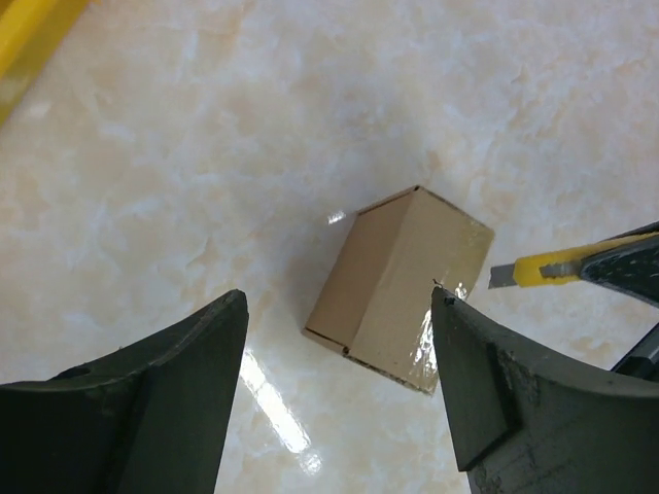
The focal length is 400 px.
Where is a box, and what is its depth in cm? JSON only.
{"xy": [410, 242], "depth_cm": 23.9}
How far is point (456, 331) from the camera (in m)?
0.114
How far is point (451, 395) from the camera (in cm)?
12.0
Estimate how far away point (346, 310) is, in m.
0.255
